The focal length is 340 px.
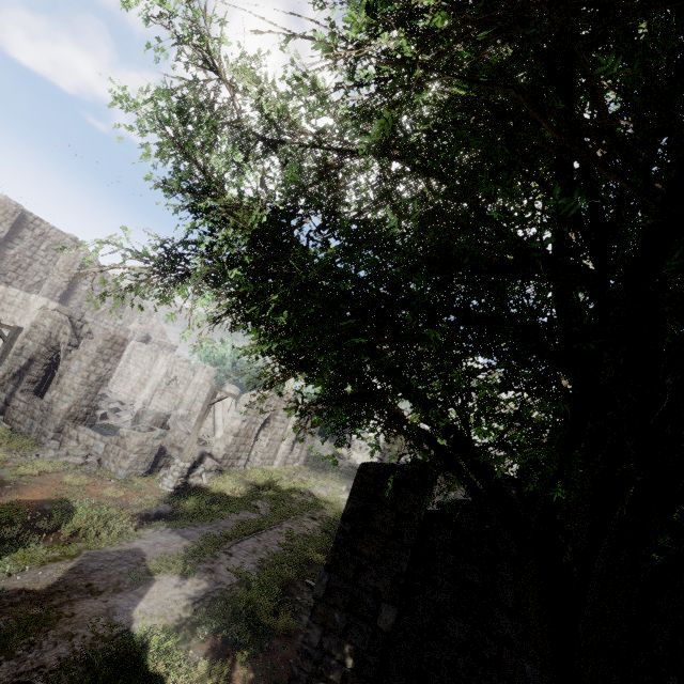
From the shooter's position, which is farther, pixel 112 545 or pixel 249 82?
pixel 112 545

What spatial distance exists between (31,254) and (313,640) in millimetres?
32869

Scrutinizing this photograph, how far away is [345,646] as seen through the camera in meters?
5.54

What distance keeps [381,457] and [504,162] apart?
148 ft

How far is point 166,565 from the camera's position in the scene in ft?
30.0

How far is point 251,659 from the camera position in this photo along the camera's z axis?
7.06 m

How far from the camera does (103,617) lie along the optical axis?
6785mm

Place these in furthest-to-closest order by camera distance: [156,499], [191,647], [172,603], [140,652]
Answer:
[156,499], [172,603], [191,647], [140,652]

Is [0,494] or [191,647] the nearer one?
[191,647]

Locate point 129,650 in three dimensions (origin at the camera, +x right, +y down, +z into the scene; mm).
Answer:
(-3666, 5328, 5910)

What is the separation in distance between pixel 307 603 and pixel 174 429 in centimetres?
1453

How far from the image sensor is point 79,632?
6.30 meters

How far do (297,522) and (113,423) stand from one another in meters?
15.6

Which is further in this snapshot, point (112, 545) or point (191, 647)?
point (112, 545)

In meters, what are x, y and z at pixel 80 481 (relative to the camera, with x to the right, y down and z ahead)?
(-9.59, 5.12, 12.55)

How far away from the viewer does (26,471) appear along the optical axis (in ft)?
38.2

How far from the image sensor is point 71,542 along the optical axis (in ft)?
29.1

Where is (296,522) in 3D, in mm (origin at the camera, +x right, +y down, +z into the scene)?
(-2140, 8483, 16109)

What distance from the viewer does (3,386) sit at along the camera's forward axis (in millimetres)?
17922

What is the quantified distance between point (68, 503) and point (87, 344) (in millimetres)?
8864

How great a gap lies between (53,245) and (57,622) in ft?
98.8

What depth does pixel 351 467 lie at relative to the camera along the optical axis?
45.6 metres

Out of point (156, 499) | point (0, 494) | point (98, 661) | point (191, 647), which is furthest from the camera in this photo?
point (156, 499)
